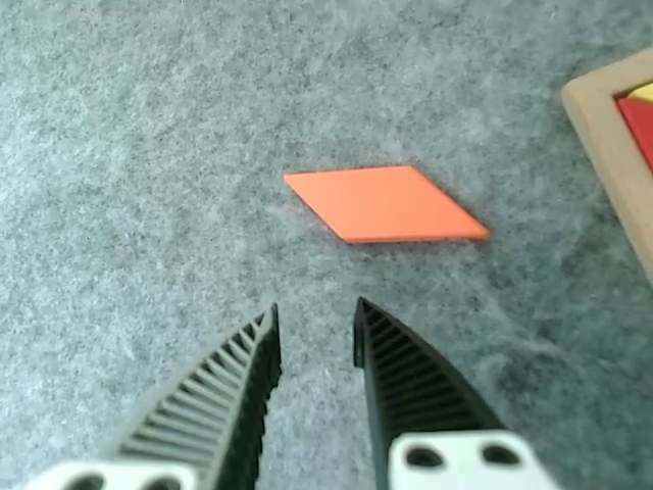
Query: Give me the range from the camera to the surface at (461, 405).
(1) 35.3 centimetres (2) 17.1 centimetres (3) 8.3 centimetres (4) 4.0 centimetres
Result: 3
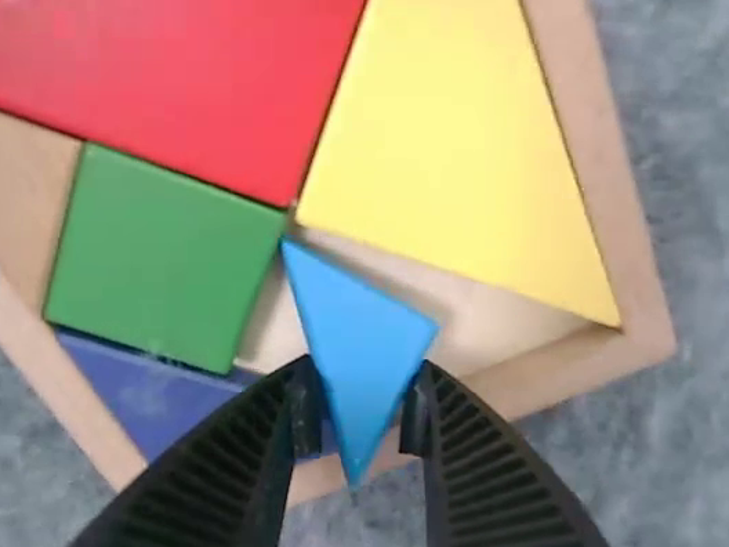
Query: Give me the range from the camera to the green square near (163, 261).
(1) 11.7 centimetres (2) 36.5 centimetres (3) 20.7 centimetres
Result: 1
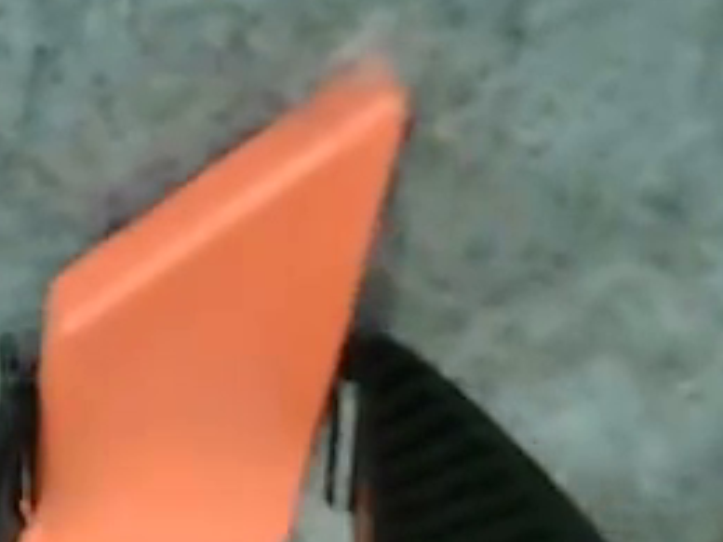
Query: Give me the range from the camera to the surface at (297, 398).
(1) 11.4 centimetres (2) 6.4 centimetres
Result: 1
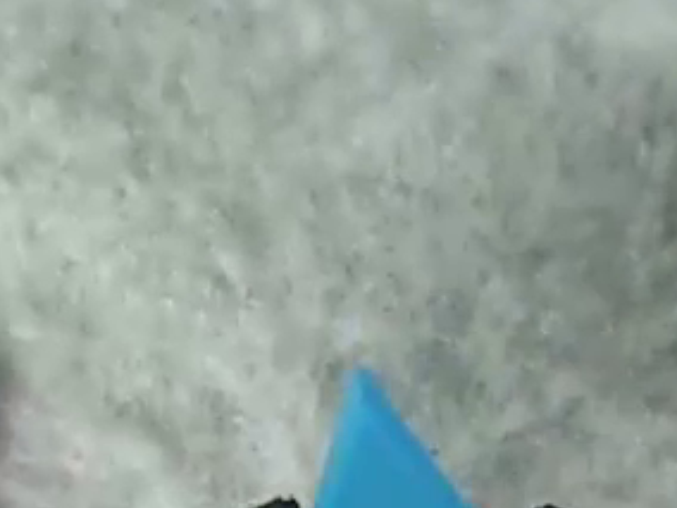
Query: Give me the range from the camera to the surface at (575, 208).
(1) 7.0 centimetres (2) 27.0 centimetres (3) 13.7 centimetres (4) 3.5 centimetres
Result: 3
